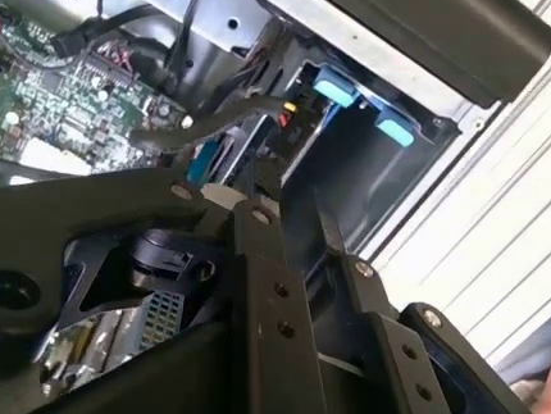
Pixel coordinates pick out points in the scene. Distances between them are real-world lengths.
the point at 486,180 / the point at 450,14 distance ... 0.251 m.
the point at 502,224 / the point at 469,249 distance ... 0.033 m.
the point at 545,404 / the point at 137,271 distance ... 0.688 m.
estimated depth of the point at 469,249 ... 0.434 m.
